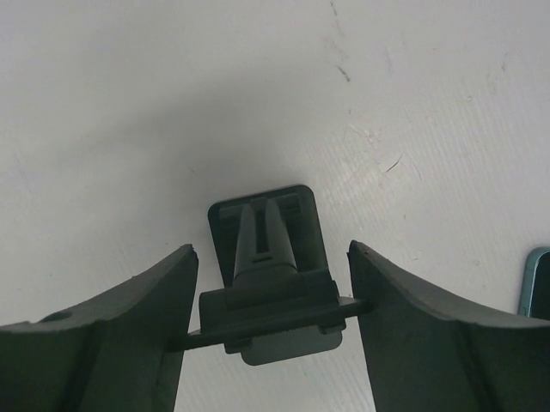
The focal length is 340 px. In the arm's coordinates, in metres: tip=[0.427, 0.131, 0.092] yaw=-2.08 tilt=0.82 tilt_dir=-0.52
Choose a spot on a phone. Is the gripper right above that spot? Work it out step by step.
Phone: pixel (535, 291)
Going straight down, the gripper lands at: (272, 250)
Offset right in the image ≈ 0.177 m
Offset up in the image ≈ -0.043 m
Image right, in the arm's axes = (cos(yaw), sin(yaw)) = (cos(-2.08), sin(-2.08)) = (-0.487, -0.873)
Image up, in the arm's axes = (-sin(yaw), cos(yaw)) = (0.873, -0.487)
Move = offset right × image right + offset up × image up = 0.177 × (-0.487, -0.873) + (-0.043) × (0.873, -0.487) = (-0.124, -0.134) m
New position = tip + move = (0.427, 0.131) + (-0.124, -0.134) = (0.303, -0.003) m
Length of the move = √((-0.124)² + (-0.134)²) = 0.183 m
Lined up (within 0.02 m)? 0.183 ≥ 0.02, so no
